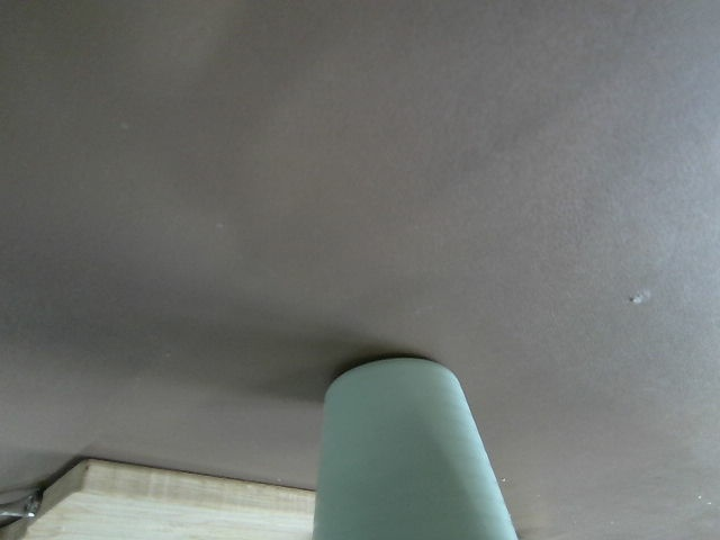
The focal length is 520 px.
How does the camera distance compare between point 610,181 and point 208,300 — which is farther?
point 208,300

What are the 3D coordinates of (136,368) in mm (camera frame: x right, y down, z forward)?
(-86, 38, 199)

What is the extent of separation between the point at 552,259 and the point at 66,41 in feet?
0.47

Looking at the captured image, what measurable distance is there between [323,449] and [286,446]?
0.08 meters

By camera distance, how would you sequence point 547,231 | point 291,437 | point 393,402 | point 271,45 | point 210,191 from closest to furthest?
point 271,45
point 210,191
point 547,231
point 393,402
point 291,437

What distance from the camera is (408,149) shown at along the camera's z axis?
12.7 cm

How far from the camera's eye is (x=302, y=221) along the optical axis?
144mm

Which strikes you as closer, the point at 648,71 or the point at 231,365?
the point at 648,71

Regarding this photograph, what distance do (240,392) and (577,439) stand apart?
20.3cm

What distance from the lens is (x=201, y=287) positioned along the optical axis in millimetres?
163

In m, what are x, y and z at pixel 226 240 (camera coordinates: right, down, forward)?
(-0.038, -0.008, 0.147)

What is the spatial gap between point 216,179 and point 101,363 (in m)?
0.11

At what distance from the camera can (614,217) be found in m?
0.15

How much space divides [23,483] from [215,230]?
0.797 feet

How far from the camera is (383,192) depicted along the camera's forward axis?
13.8 centimetres

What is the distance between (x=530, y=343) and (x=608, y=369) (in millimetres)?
52

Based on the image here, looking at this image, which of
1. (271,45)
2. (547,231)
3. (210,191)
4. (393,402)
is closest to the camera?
(271,45)

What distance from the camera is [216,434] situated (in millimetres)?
255

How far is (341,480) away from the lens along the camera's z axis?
177 millimetres

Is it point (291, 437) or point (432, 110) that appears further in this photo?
point (291, 437)

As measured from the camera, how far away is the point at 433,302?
0.592 ft

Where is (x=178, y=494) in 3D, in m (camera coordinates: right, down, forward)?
(-0.099, 0.122, 0.281)

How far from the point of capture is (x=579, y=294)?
0.18m
